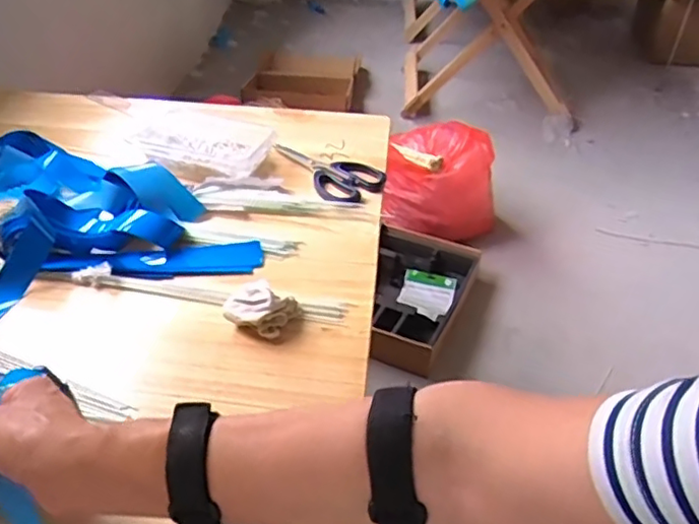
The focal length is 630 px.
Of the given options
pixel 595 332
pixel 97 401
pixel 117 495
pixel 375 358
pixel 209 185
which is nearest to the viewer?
pixel 117 495

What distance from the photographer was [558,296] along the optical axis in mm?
1528

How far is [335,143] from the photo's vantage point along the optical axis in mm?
965

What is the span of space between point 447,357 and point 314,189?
56.5 cm

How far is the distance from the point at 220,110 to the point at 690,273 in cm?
120.6

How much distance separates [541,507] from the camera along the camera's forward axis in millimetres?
261

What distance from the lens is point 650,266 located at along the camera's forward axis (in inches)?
62.21

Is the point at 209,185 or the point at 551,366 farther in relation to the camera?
the point at 551,366

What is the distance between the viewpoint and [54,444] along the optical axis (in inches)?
13.70

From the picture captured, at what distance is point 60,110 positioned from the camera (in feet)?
3.31

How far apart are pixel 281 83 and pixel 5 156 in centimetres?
142.4

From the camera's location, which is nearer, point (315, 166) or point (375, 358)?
point (315, 166)

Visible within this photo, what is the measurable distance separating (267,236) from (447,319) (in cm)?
62.0

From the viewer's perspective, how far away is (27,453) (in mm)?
348

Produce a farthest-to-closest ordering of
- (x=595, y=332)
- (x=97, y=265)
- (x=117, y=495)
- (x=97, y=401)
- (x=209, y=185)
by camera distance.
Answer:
(x=595, y=332) > (x=209, y=185) > (x=97, y=265) > (x=97, y=401) > (x=117, y=495)

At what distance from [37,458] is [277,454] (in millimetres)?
141

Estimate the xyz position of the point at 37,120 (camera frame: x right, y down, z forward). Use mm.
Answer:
(-495, -225, 986)

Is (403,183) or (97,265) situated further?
(403,183)

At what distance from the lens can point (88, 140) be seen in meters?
0.94

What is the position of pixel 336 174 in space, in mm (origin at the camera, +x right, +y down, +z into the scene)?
(-18, -122, 875)

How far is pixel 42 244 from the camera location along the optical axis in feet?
2.30

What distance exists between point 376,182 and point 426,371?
0.53m

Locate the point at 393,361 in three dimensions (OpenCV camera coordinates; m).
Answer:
(0.089, 0.199, 1.271)
